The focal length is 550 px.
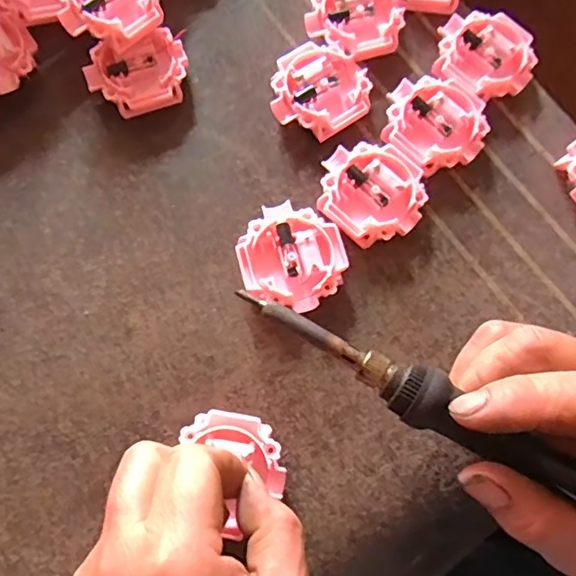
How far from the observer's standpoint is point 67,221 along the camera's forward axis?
0.931ft

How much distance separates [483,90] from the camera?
31.1cm

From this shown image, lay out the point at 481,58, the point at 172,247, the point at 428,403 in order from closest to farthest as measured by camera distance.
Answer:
the point at 428,403 < the point at 172,247 < the point at 481,58

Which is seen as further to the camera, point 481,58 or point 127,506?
point 481,58

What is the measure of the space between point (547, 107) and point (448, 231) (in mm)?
98

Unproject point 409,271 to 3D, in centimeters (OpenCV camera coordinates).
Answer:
(6.2, -0.8, 29.2)

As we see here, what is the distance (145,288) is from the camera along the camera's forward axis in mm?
278

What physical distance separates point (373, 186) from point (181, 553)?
193 mm

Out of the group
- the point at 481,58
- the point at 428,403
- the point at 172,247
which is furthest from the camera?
the point at 481,58

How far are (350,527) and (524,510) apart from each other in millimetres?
89

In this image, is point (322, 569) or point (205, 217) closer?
point (322, 569)

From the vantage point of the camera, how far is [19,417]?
0.258 meters

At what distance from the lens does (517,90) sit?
1.038 feet

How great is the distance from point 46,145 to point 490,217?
24.5 centimetres

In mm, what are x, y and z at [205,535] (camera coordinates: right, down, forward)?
(-28, 84, 188)

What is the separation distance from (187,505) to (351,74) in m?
0.238

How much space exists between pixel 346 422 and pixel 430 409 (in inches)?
2.98

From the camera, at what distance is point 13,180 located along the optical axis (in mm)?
289

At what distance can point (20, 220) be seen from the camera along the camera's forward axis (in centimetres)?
28.3

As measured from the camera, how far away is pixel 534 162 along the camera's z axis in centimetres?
31.7

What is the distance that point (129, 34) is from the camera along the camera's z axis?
0.934ft

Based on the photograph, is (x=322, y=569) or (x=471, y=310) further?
(x=471, y=310)

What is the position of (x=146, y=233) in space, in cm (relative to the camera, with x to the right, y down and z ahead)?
(-7.5, -2.9, 28.6)
